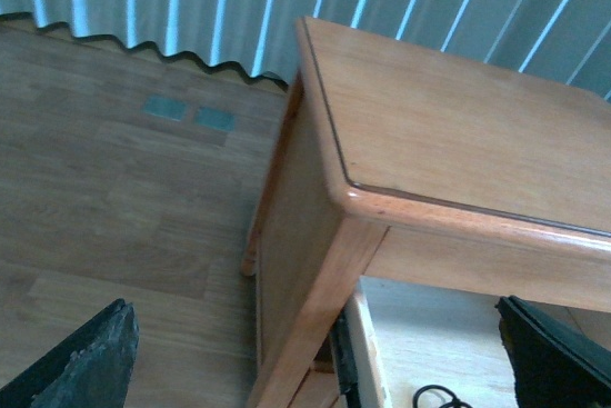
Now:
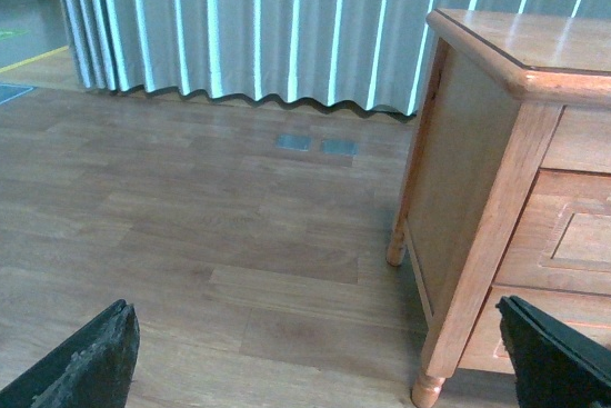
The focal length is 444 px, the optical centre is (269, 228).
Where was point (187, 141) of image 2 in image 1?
[34, 93]
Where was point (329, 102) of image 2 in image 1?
[212, 62]
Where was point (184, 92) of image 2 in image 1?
[40, 24]
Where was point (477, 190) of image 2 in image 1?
[300, 279]
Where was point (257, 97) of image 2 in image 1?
[129, 44]
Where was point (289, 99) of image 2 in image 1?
[167, 52]
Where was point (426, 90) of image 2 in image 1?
[287, 105]
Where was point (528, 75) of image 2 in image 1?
[350, 192]
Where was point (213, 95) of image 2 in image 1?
[77, 32]
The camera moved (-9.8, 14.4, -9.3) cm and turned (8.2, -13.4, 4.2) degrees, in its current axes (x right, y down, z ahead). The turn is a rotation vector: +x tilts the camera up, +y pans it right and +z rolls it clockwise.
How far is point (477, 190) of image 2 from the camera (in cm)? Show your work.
In image 1: (300, 279)
Lens distortion: small
With the camera's turn undone = (300, 279) rotated by (-8.2, 13.4, -4.2) degrees = (417, 343)
Parallax in y = 343 − 190 = 153 px
Pixels from centre = 343 − 228 = 115 px
Depth = (focal length × move down − pixels from centre × move ahead) / parallax = (444 × 14.4 − 115 × (-9.3)) / 153 = (6393.6 − (-1069.5)) / 153 = 7463.1 / 153 = 48.8 cm
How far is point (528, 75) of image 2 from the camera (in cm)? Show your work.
In image 1: (350, 192)
Lens distortion: small
With the camera's turn undone = (350, 192) rotated by (-8.2, 13.4, -4.2) degrees = (463, 245)
Parallax in y = 245 − 75 = 170 px
Pixels from centre = 245 − 228 = 17 px
Depth = (focal length × move down − pixels from centre × move ahead) / parallax = (444 × 14.4 − 17 × (-9.3)) / 170 = (6393.6 − (-158.1)) / 170 = 6551.7 / 170 = 38.5 cm
